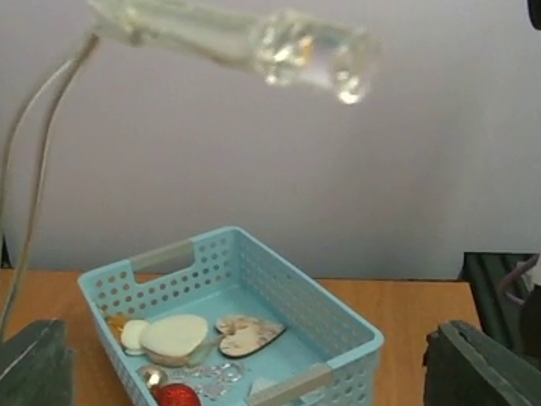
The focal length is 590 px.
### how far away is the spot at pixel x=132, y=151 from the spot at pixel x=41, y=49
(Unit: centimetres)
19.5

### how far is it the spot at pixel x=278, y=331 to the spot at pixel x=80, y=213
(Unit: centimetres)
39.6

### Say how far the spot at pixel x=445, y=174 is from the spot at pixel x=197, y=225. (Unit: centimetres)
35.8

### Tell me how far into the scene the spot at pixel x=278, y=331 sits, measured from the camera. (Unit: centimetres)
69.0

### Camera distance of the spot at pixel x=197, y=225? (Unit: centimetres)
88.3

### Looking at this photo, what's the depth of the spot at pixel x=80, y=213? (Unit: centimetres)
91.0

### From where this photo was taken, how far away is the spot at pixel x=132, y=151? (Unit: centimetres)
85.1

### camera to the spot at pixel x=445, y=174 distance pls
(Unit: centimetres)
79.0

